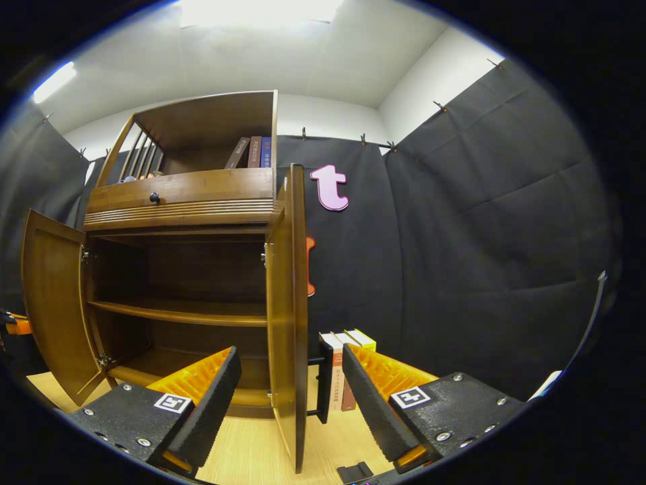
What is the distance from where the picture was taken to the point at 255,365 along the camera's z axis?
0.703 metres

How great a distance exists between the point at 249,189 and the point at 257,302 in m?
0.550

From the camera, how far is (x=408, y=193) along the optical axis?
120.7 centimetres

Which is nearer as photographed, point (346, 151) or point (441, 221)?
point (441, 221)

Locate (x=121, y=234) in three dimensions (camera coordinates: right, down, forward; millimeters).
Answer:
(-527, -29, 386)

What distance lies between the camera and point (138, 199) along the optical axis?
1.296ft

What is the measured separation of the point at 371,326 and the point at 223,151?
127.8 centimetres

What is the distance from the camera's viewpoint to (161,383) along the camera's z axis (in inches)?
2.47

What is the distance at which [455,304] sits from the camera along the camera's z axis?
0.814 m

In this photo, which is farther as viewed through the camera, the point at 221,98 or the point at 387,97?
the point at 387,97

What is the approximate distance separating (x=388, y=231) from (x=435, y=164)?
51.4 centimetres

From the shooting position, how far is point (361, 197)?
1.210m

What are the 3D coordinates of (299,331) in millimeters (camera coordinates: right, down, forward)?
(-17, 83, 163)

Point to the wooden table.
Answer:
(258,451)

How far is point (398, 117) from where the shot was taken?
199.8 cm

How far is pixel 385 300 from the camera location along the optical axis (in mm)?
1104

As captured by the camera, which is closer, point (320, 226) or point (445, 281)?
point (445, 281)

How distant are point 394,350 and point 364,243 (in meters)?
0.719
